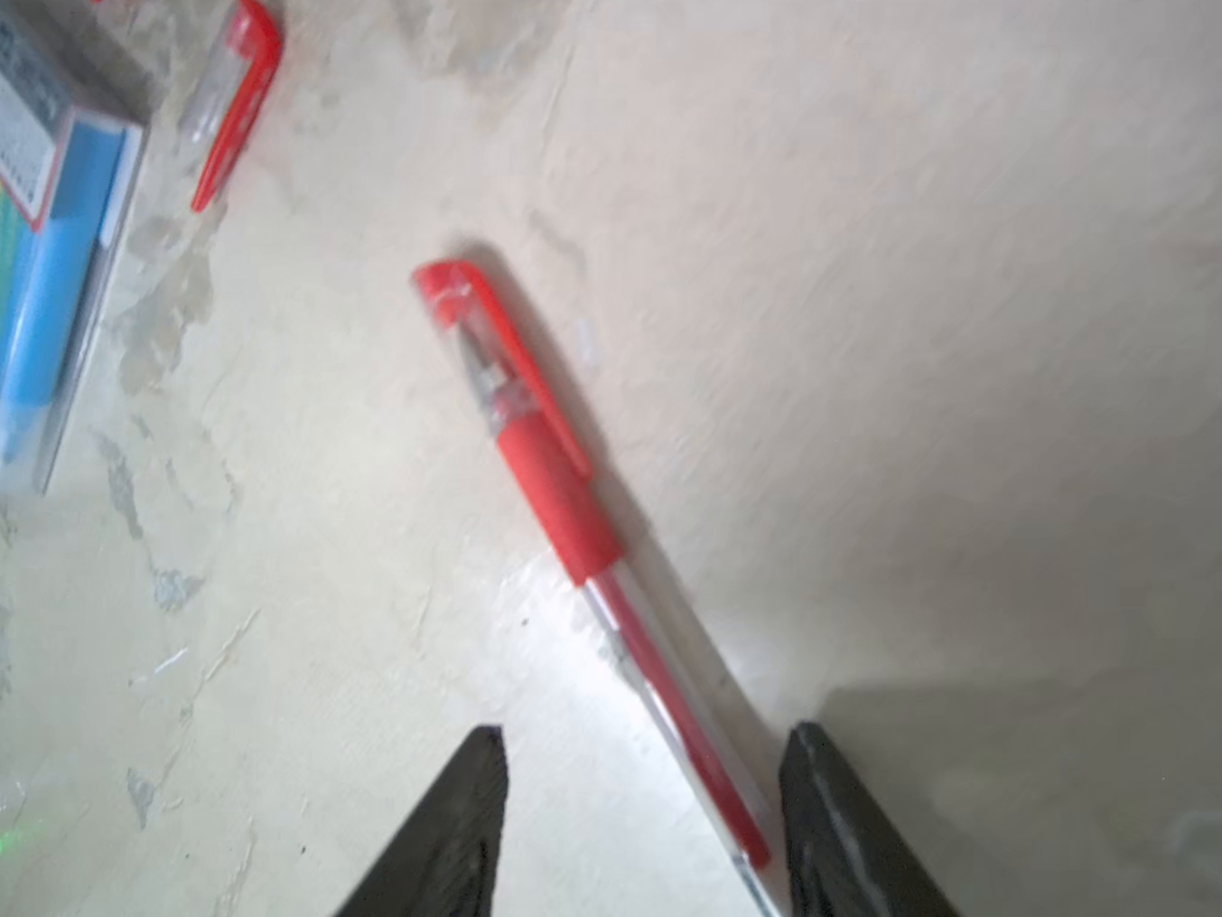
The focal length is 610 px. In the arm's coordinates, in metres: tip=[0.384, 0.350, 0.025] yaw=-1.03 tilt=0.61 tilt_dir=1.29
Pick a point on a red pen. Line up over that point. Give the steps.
Red pen: at (526, 422)
Spot straight below the gripper: (680, 731)
Offset right in the picture ~ -0.030 m
Offset up in the picture ~ 0.049 m
Picture right, in the arm's axes = (cos(yaw), sin(yaw)) = (cos(-1.03), sin(-1.03)) = (0.515, -0.857)
Picture up, in the arm's axes = (-sin(yaw), cos(yaw)) = (0.857, 0.515)
Move = offset right * picture right + offset up * picture up = -0.030 * (0.515, -0.857) + 0.049 * (0.857, 0.515) = (0.027, 0.051) m
New position = tip + move = (0.384, 0.350) + (0.027, 0.051) = (0.411, 0.401) m
Length of the move = sqrt(0.027**2 + 0.051**2) = 0.058 m
Lined up before moving (within 0.02 m)? 0.058 >= 0.02, so no
